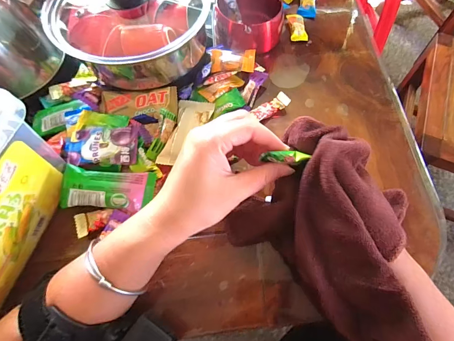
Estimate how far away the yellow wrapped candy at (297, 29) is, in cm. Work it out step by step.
Edges: (294, 14), (300, 41)
Actual size ≈ 4.0 cm
Size in the image = √((300 - 294)² + (41 - 14)²) = 28 px
Focal length ≈ 290 px
Distance from the camera = focal length · actual size / size in the image = 290 · 4.0 / 28 = 41.4 cm
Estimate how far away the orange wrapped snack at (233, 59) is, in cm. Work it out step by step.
Edges: (211, 61), (255, 61)
Actual size ≈ 5.5 cm
Size in the image = 255 - 211 = 44 px
Distance from the camera = focal length · actual size / size in the image = 290 · 5.5 / 44 = 36.2 cm
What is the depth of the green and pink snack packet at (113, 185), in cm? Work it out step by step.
Edges: (61, 185), (154, 195)
Actual size ≈ 8.8 cm
Size in the image = √((154 - 61)² + (195 - 185)²) = 94 px
Distance from the camera = focal length · actual size / size in the image = 290 · 8.8 / 94 = 27.1 cm
